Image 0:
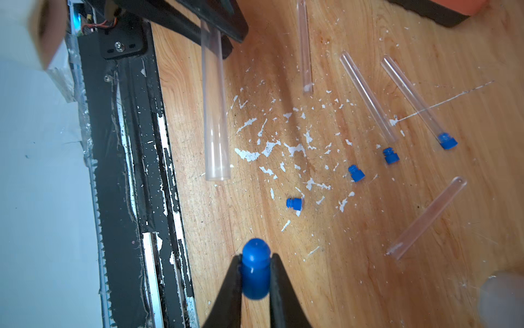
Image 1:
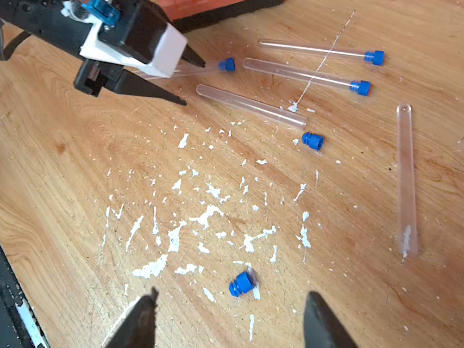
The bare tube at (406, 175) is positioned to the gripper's right.
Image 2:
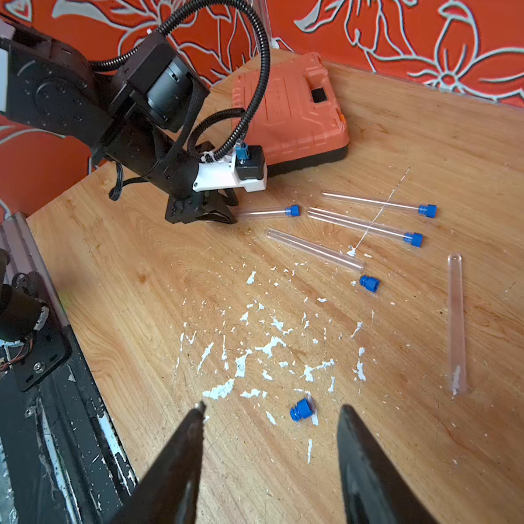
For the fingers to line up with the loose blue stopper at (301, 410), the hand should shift 3 cm to the right.
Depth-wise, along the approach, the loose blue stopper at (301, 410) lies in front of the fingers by 14 cm.
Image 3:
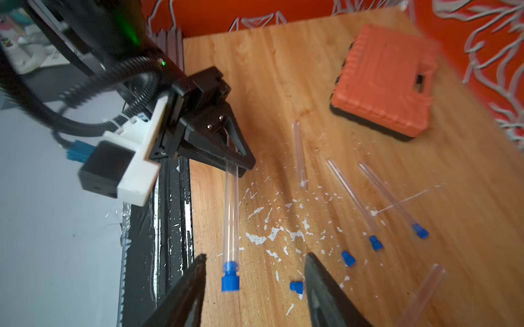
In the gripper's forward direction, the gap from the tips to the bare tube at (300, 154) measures 30 cm.
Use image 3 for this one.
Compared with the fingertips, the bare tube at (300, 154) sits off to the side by 9 cm to the right.
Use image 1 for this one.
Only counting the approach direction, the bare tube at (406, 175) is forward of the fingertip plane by 20 cm.
